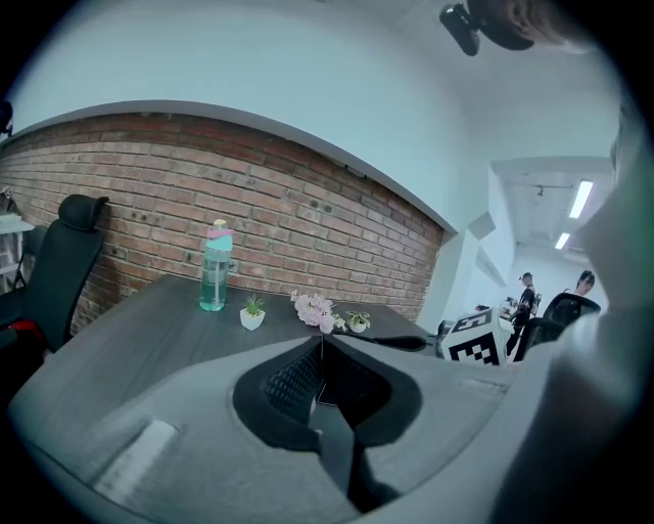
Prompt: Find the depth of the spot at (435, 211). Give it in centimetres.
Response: 82.8 cm

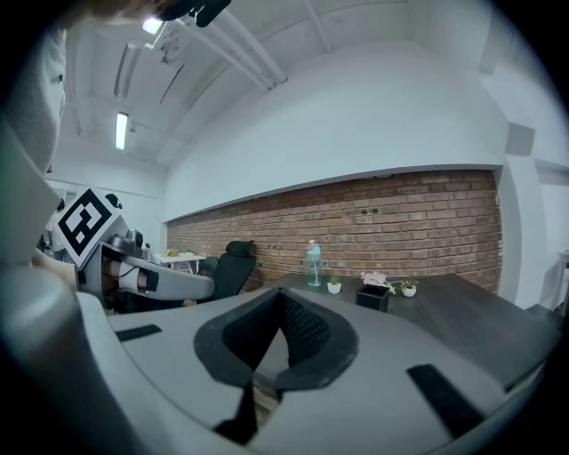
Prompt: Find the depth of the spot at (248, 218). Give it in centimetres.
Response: 138.1 cm

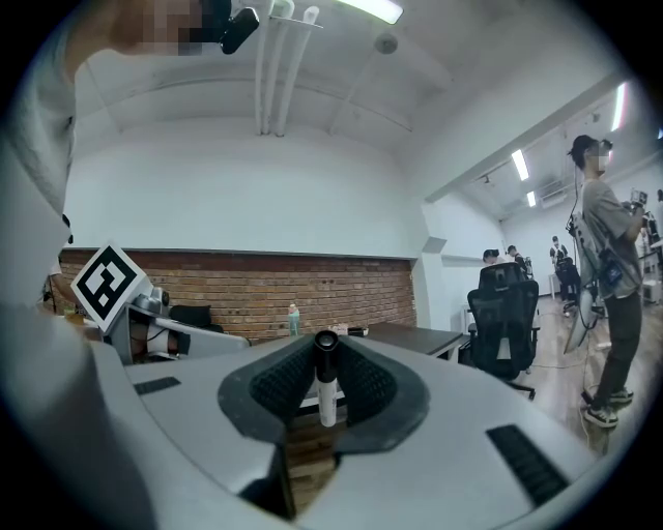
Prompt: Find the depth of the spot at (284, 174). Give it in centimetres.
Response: 134.6 cm

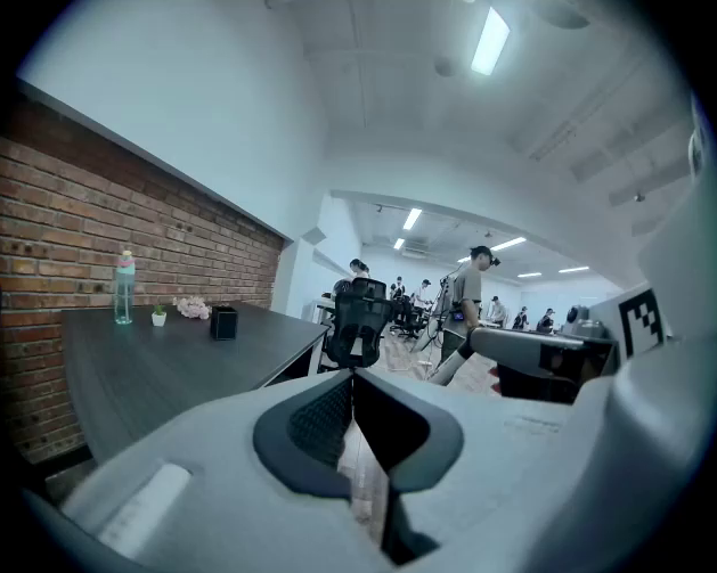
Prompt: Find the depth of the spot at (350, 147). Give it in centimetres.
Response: 182.4 cm

